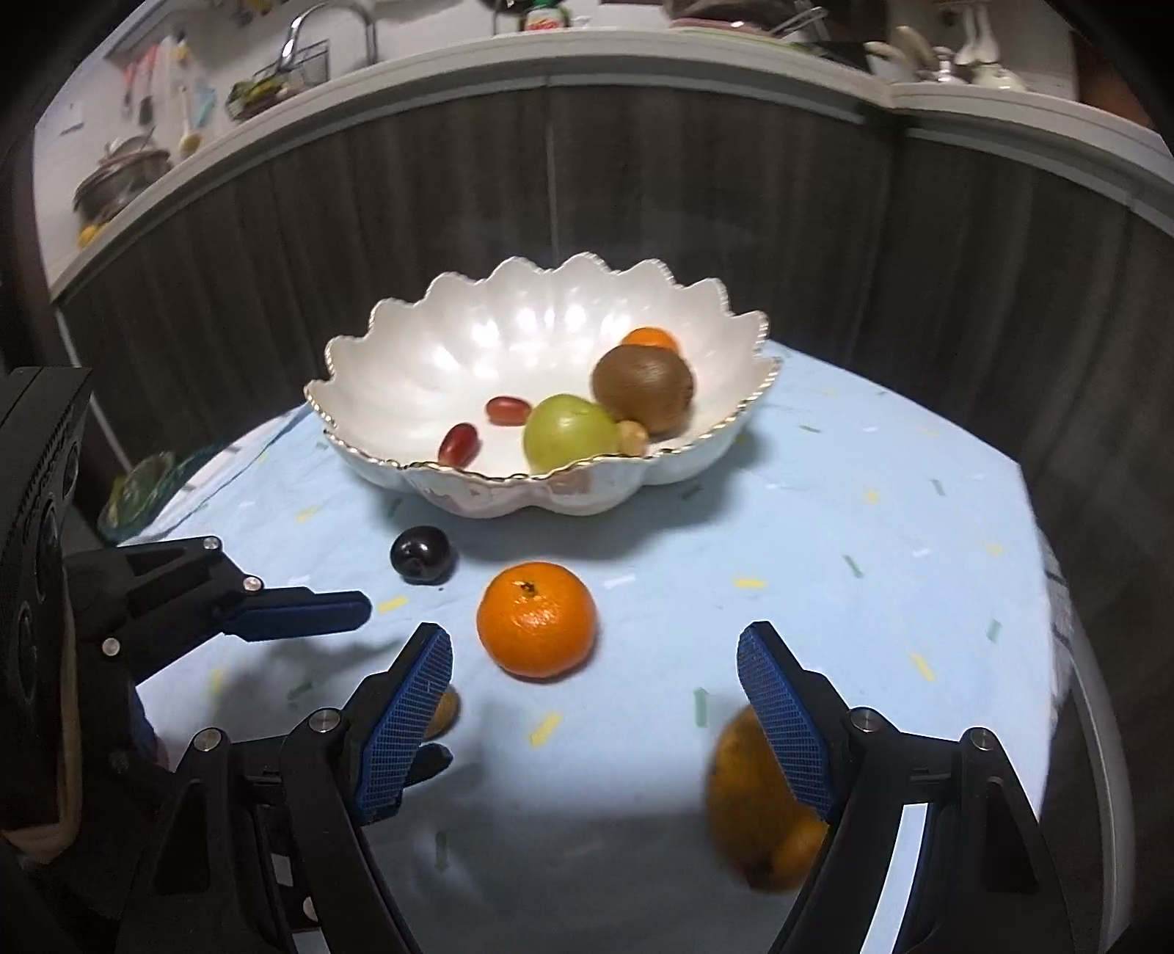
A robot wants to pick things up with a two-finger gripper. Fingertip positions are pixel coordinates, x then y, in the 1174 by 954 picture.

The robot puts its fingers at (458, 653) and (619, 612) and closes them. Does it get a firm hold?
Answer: Yes

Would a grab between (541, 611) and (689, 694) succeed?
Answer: No

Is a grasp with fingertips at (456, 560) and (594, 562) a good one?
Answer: No

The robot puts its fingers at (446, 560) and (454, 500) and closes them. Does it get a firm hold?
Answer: No

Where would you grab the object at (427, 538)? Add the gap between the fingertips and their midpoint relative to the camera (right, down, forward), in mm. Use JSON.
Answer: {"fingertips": [[369, 561], [491, 563]], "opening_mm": 67, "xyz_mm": [-82, 28, 210]}

